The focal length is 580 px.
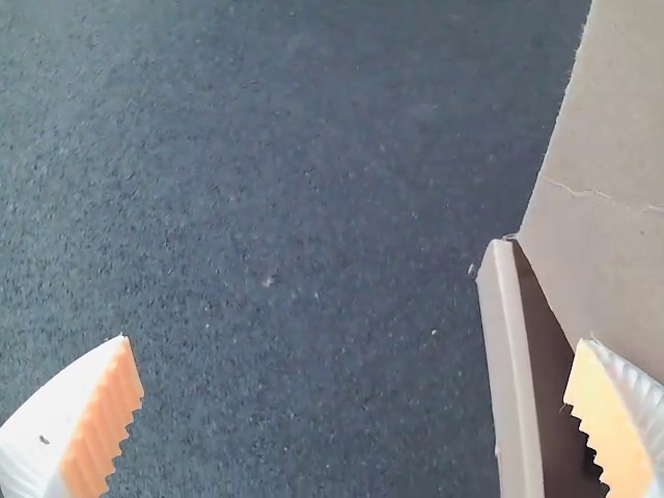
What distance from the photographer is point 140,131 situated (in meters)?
0.296

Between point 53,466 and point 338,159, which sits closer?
point 53,466

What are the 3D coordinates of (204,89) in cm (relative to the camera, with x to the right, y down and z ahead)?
(-8.6, -9.5, 29.9)

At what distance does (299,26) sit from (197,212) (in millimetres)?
123

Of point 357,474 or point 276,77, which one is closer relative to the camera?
point 357,474

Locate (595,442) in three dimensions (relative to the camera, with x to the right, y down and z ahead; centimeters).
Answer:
(5.2, 4.0, 11.0)

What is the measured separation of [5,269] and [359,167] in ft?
0.720

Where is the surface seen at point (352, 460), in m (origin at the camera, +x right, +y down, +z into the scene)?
(-0.002, 0.089, 0.242)

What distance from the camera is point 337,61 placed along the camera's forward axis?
11.64 inches

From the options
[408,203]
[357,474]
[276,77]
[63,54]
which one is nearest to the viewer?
[357,474]

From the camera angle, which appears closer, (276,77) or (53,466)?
(53,466)

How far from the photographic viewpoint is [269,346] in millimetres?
259

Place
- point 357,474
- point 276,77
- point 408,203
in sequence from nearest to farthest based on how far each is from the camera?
point 357,474
point 408,203
point 276,77

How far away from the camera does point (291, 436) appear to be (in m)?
0.247

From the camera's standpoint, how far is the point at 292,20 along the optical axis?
307 mm

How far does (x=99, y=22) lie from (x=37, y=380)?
24.0 cm

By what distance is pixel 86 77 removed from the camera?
31.3 centimetres

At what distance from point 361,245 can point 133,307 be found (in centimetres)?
11.9

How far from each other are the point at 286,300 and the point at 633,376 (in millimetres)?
181

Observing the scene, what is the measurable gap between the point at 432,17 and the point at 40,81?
0.262 meters

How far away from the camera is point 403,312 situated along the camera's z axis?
0.257 metres

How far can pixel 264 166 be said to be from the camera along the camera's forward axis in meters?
0.282

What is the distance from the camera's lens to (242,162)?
28.4 centimetres
